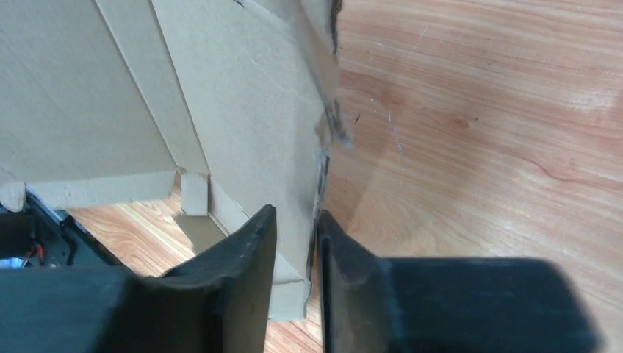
The distance from the camera to the surface at column 145, row 132 exceeds that to the surface at column 485, row 75 by 0.045m.
The surface at column 95, row 333 is at a depth of 0.033m.
The distance from the camera to the surface at column 469, row 248 is 0.200m.
The camera sees the surface at column 132, row 167 at a depth of 0.275m.
Looking through the camera, the surface at column 346, row 162 is about 0.240m away.
The surface at column 442, row 79 lies at roughly 0.210m from the camera.
